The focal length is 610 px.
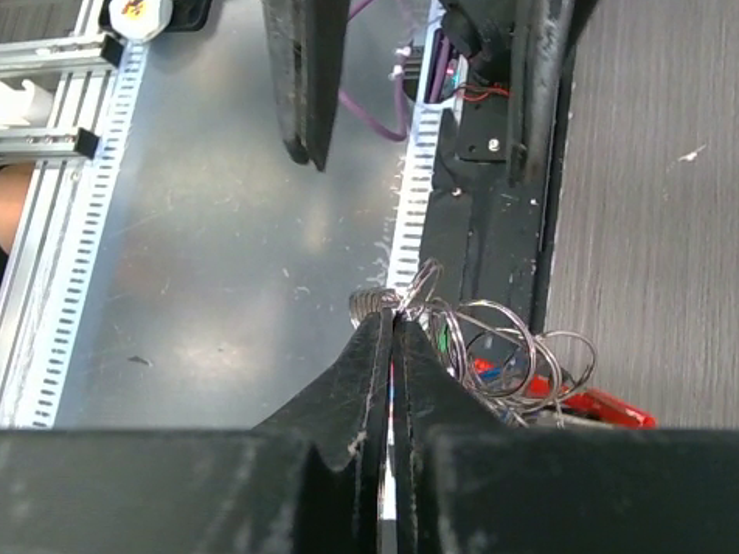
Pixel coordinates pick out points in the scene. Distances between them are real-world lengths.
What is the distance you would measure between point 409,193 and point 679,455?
20.59 inches

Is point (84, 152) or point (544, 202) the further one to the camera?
point (84, 152)

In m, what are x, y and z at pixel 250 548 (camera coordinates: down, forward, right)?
(0.014, 0.032, -0.006)

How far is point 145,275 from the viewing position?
637 mm

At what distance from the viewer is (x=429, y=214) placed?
535 millimetres

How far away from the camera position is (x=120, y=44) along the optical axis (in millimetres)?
713

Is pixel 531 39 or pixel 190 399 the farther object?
pixel 190 399

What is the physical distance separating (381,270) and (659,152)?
25.3cm

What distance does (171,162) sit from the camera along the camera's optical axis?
65.7 cm

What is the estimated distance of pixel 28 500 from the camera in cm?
3.3

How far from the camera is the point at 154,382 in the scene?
605 mm

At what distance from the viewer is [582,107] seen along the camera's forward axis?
1.670 ft

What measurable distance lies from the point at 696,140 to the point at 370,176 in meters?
0.280

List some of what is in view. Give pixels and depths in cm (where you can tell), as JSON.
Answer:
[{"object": "keyring", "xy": [398, 300]}, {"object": "red tag", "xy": [606, 413], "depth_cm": 44.5}]

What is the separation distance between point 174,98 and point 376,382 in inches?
25.68

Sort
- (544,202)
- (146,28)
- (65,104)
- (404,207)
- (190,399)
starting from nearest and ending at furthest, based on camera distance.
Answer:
(544,202) < (404,207) < (190,399) < (146,28) < (65,104)

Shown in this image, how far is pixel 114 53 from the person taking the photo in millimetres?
709

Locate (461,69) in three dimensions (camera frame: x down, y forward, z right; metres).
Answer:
(-0.193, 0.553, 0.086)
